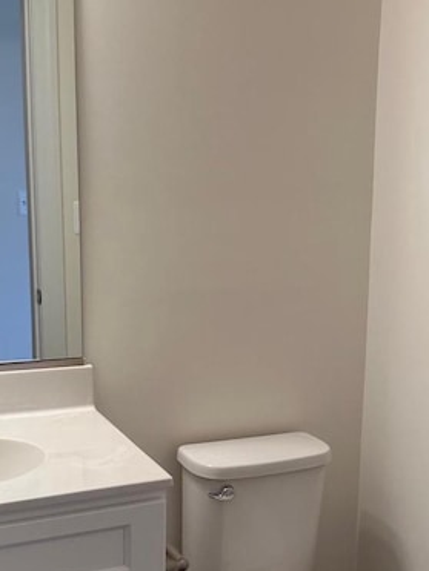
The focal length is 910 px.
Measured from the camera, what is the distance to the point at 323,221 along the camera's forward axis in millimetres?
2285

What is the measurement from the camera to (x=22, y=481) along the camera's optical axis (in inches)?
62.5

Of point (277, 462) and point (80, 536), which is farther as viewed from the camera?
point (277, 462)

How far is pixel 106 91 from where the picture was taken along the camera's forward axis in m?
2.03

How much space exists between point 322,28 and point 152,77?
45 centimetres

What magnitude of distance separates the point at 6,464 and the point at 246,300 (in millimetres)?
706

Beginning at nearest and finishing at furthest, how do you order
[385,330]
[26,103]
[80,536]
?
[80,536] → [26,103] → [385,330]

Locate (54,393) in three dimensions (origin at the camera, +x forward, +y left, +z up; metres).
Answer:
(2.04, 0.35, -0.24)

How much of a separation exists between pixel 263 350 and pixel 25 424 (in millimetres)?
621

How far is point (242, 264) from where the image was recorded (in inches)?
86.9

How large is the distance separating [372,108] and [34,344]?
1.03m

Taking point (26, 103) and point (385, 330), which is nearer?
point (26, 103)

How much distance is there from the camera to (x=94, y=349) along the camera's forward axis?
2087 millimetres

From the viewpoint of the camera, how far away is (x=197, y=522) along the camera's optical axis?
6.87ft

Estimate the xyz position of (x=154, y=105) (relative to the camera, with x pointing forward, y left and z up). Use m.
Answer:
(2.08, 0.13, 0.40)

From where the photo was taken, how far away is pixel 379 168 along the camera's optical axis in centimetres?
231

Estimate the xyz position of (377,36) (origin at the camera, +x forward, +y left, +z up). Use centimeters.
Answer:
(229, -41, 63)

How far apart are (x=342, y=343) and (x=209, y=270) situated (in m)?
0.43

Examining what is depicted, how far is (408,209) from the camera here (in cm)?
221

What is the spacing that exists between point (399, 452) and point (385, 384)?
18 cm

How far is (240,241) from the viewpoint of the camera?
86.6 inches

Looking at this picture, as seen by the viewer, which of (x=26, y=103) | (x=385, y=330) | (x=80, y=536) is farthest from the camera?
(x=385, y=330)

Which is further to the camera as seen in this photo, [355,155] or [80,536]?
[355,155]
